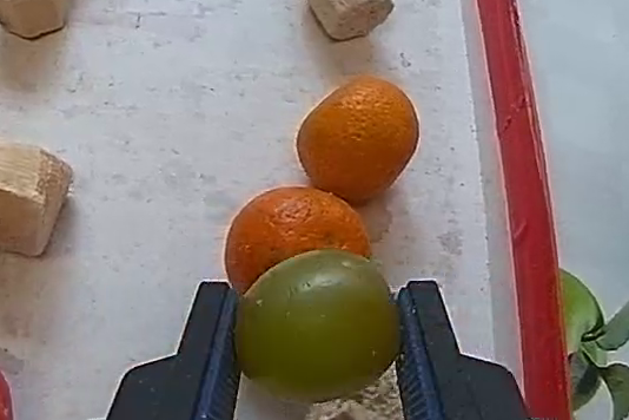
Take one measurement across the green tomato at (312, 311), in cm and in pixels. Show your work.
True size ≈ 2.4 cm
Edges: (304, 254), (325, 398)
Size in pixels = √((325 − 304)² + (398 − 254)²) = 146 px
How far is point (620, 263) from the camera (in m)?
0.22
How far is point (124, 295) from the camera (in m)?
0.18
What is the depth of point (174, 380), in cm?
9.3
